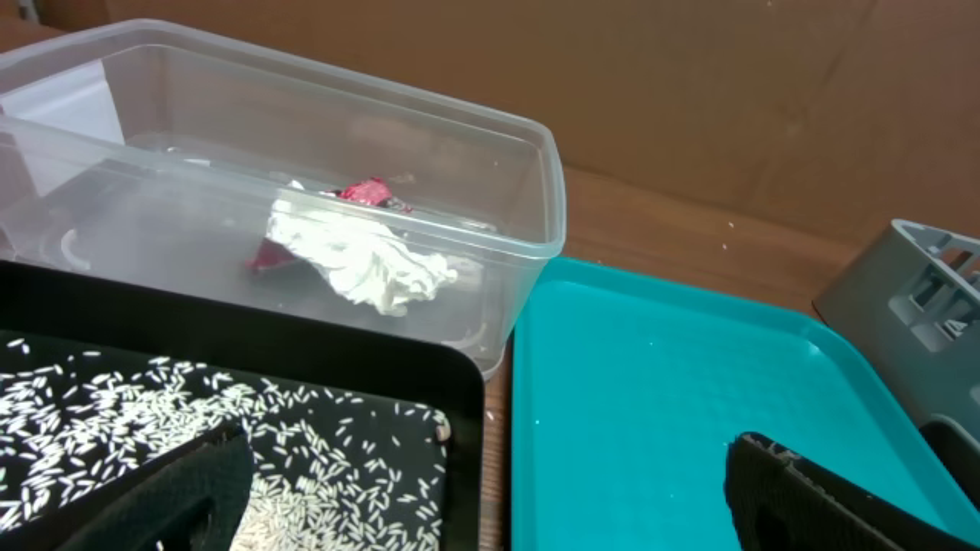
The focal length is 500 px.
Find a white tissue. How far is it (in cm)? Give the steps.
Location: (383, 276)
Edge pixels: (272, 213), (434, 297)
Span in pixels = √((434 − 272)² + (297 − 213)²) = 182 px
Physical span ≈ 9.3 cm
Depth = focal length × physical span ÷ span in pixels = 500 × 9.3 ÷ 182 = 25.5 cm
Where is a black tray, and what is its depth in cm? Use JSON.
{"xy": [100, 312], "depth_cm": 25.0}
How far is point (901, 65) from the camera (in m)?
0.52
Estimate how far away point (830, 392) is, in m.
0.39
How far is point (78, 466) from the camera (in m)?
0.21
